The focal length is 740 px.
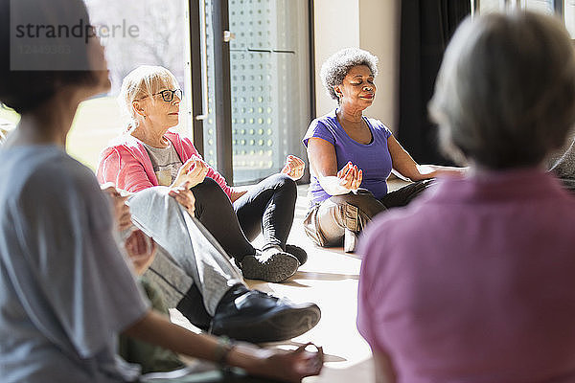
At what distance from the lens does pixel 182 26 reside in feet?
17.5

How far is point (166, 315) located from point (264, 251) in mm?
1711

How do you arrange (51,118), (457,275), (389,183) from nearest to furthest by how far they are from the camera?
(457,275) → (51,118) → (389,183)

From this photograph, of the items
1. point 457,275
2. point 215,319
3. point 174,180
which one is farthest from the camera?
point 174,180

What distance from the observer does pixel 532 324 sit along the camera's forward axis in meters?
0.89

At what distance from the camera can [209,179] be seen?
3070 mm

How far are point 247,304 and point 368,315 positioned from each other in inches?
48.5

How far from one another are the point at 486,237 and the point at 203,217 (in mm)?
2235

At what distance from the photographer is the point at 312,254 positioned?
12.9 feet

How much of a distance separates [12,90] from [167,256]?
1.19m

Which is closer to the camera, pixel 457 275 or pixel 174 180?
pixel 457 275

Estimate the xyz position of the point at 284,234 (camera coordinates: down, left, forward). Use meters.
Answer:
(0.20, 0.02, 3.40)

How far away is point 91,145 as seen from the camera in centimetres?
512

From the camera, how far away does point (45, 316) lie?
39.8 inches

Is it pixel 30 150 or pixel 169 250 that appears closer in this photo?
pixel 30 150

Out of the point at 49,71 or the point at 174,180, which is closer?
the point at 49,71

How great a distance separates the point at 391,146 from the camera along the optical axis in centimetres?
404

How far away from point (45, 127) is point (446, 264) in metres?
0.63

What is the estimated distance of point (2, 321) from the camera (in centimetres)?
102

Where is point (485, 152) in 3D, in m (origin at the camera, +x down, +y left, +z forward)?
(-0.05, -0.25, 0.92)

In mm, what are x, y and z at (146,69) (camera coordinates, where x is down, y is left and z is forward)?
(-514, 595, 3109)

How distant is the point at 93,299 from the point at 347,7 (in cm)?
672

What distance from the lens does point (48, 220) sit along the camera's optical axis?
988 mm
